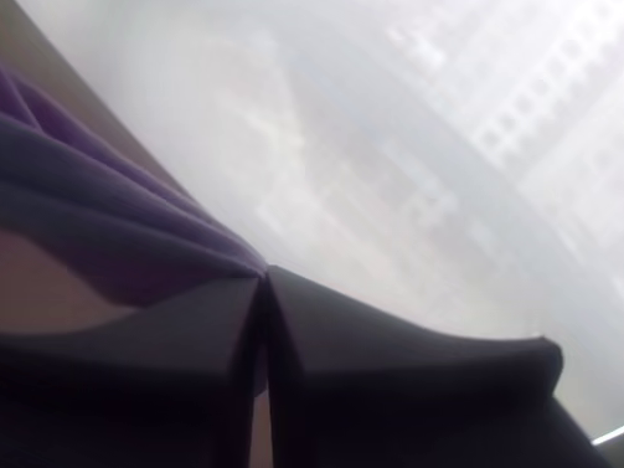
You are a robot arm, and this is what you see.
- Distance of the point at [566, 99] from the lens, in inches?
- 18.4 inches
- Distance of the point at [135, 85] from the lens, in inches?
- 32.3 inches
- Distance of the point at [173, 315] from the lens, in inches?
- 2.5 inches
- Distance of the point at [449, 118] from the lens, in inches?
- 22.3 inches
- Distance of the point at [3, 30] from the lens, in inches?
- 20.2 inches
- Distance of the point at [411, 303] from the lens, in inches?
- 29.0 inches
